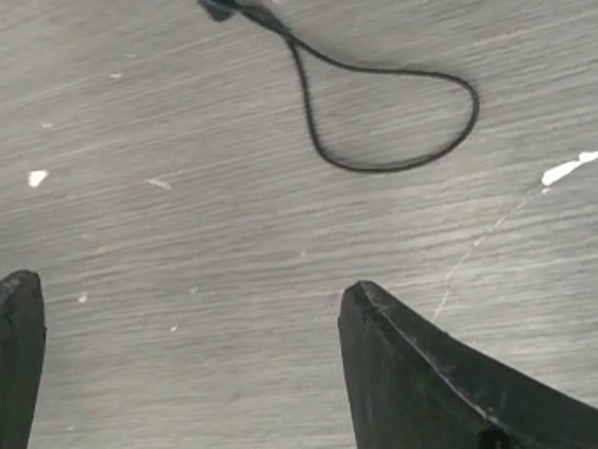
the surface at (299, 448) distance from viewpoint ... 35.6 centimeters
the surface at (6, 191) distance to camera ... 35.8 centimeters
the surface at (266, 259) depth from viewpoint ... 33.1 centimeters
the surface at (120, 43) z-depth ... 31.8 centimeters
